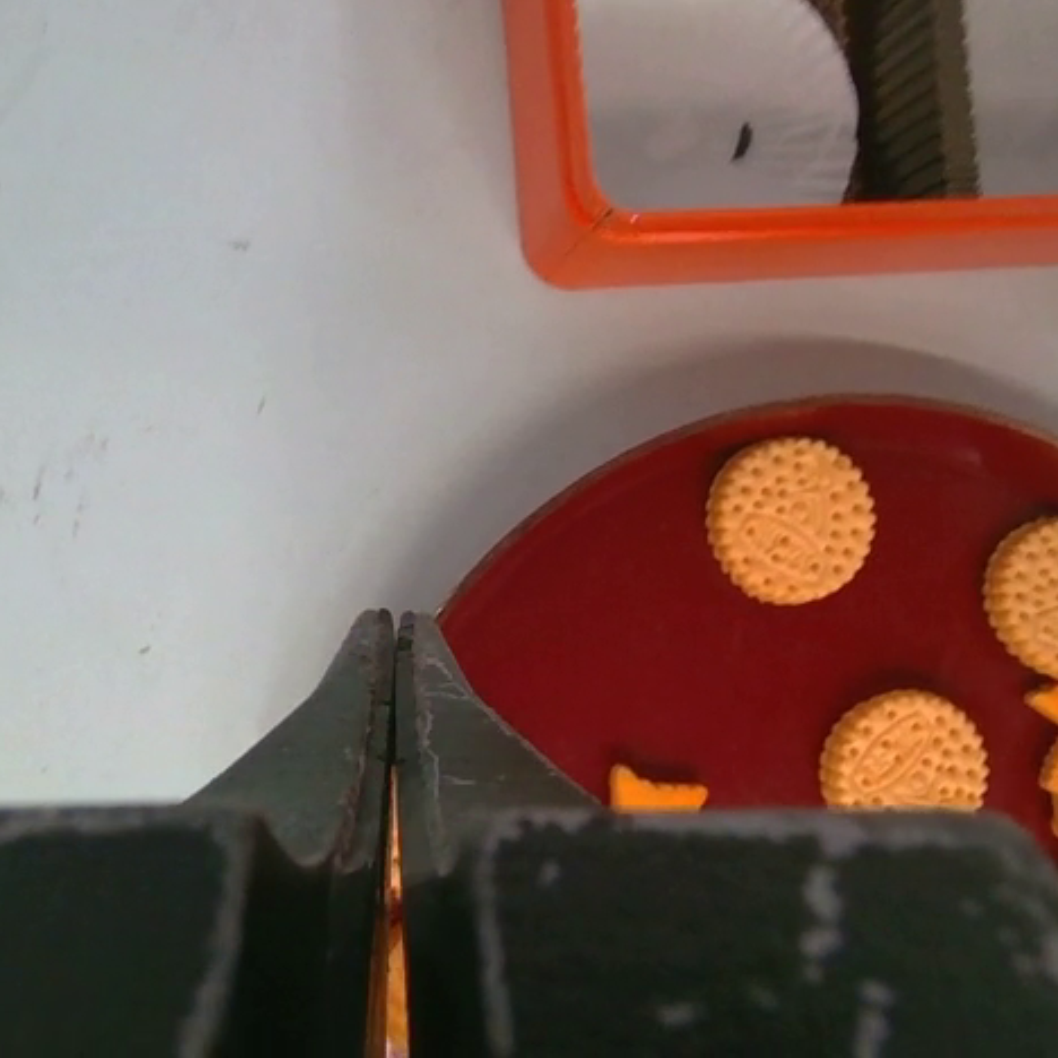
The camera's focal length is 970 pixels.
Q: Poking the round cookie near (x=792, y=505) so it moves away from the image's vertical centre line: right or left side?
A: left
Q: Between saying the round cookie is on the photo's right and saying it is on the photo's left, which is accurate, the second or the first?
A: the first
